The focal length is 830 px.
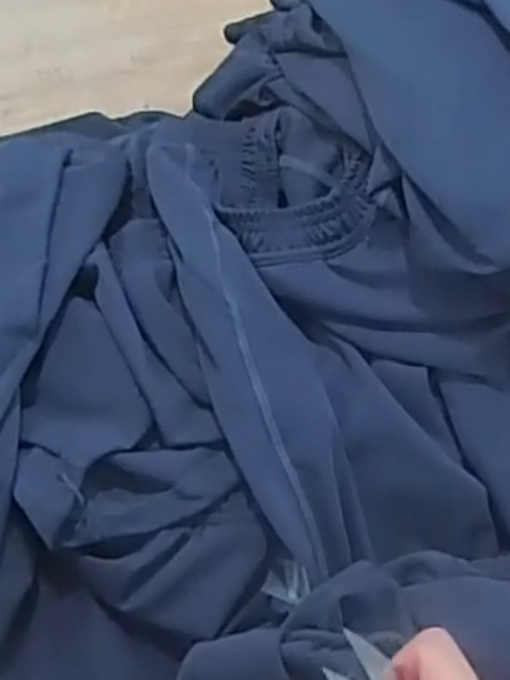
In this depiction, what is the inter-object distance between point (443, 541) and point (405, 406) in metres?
0.080

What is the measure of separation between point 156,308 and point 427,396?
0.169 metres

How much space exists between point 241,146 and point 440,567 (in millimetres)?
301

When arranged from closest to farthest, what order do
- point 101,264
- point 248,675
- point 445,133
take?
point 248,675, point 445,133, point 101,264

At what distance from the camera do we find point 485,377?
0.477 meters

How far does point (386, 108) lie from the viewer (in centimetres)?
47.7

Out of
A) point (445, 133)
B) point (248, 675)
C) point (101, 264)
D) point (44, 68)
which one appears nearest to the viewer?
point (248, 675)

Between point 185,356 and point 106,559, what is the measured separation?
4.76 inches

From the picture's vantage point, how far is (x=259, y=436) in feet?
1.519

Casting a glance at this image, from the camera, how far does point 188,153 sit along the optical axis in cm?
56.3

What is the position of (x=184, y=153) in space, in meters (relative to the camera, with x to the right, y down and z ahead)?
(-0.047, -0.124, 0.562)

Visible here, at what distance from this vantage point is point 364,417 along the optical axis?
0.487 metres

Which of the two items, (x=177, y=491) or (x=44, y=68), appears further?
(x=44, y=68)

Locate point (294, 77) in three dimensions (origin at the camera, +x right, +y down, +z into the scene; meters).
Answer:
(0.026, -0.172, 0.547)

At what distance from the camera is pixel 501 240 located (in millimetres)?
423

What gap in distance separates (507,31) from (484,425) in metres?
0.226

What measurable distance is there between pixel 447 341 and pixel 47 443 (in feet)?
0.760

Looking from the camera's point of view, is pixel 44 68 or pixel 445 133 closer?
pixel 445 133

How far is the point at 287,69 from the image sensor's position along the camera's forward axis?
55.8 cm

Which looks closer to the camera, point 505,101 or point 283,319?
point 505,101

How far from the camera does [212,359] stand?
47.8 centimetres

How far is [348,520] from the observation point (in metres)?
0.471

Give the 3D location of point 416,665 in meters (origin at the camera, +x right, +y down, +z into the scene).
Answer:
(0.056, 0.113, 0.285)
